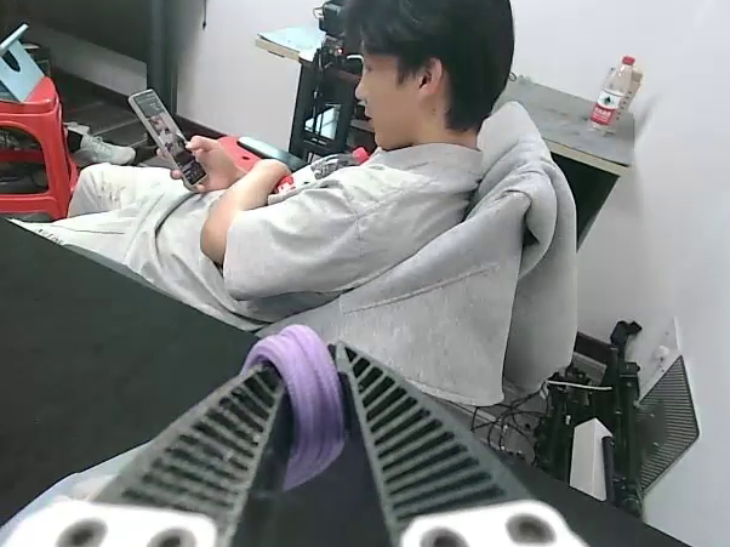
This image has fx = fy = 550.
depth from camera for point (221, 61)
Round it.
96 inches
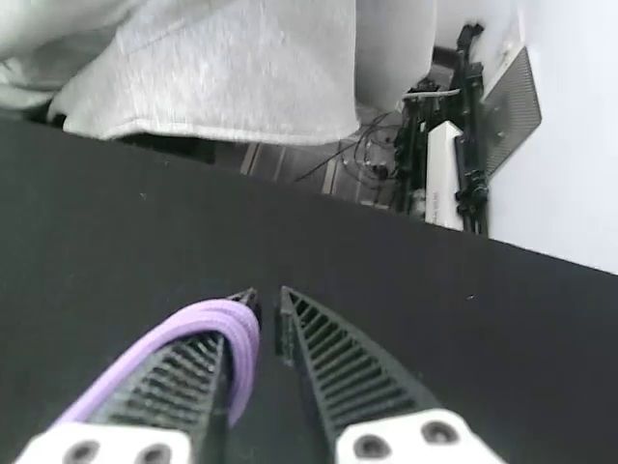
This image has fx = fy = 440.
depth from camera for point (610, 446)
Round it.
10 inches
